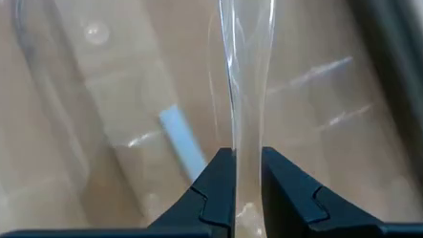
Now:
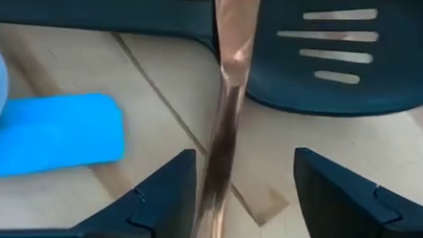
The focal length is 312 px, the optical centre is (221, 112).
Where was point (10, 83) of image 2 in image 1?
out of view
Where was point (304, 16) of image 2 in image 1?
out of view
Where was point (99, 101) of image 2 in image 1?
out of view
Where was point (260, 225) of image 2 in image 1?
out of view
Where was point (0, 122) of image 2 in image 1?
out of view
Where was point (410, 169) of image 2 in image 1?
out of view
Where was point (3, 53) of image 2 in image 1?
out of view
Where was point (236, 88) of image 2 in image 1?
moved
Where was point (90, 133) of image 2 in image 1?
out of view
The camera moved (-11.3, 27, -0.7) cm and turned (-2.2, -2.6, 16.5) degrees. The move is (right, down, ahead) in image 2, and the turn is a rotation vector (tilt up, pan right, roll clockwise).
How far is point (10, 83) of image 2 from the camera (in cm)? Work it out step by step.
Match in image 1: out of view, so can't triangulate
Depth ≈ 13.7 cm
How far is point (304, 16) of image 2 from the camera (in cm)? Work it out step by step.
Match in image 1: out of view, so can't triangulate
Depth ≈ 13.6 cm
